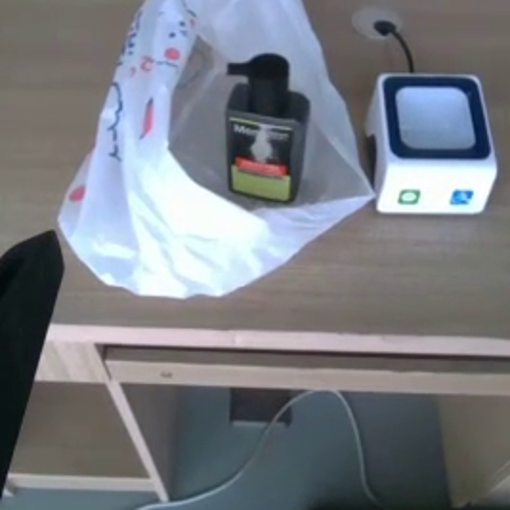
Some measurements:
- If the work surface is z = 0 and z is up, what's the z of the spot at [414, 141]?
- 5.7 cm
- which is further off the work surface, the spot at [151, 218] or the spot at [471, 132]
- The spot at [151, 218]
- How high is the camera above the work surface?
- 42.8 cm
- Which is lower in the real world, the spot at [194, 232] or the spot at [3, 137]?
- The spot at [3, 137]
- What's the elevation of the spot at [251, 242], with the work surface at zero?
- 8.0 cm
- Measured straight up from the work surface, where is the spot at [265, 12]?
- 7.5 cm
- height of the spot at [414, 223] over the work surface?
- 0.0 cm
